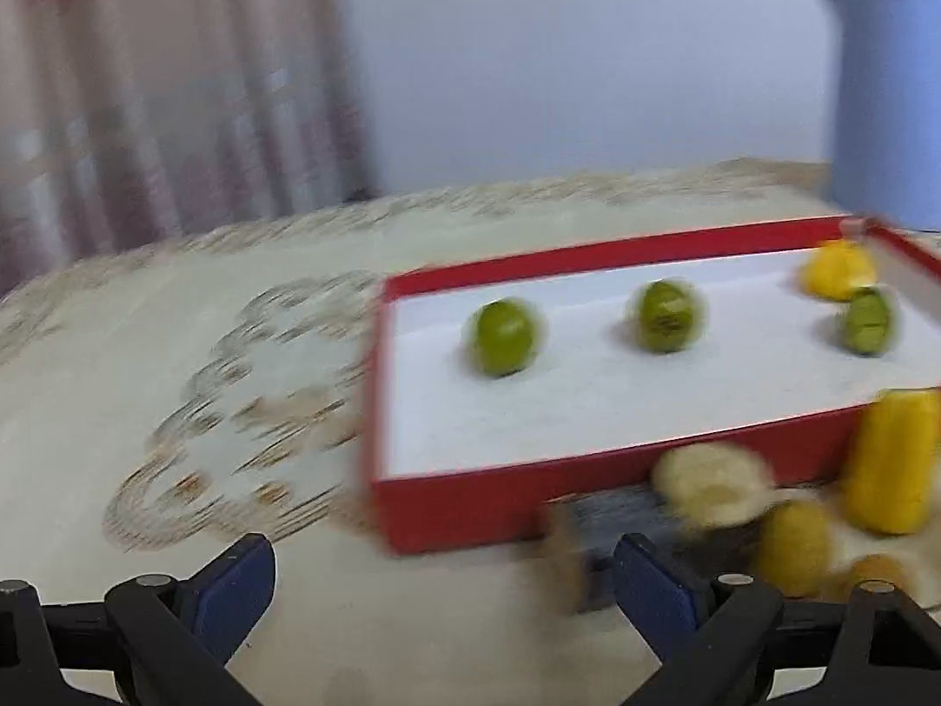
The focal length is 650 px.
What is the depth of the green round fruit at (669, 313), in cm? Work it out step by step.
Physical span ≈ 3.4 cm
Edges: (669, 281), (669, 352)
Apparent span = 352 - 281 = 71 px
Distance = focal length * physical span / apparent span = 650 * 3.4 / 71 = 31.1 cm
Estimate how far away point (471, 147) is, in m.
1.29
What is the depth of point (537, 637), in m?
0.18
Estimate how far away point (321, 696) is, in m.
0.17
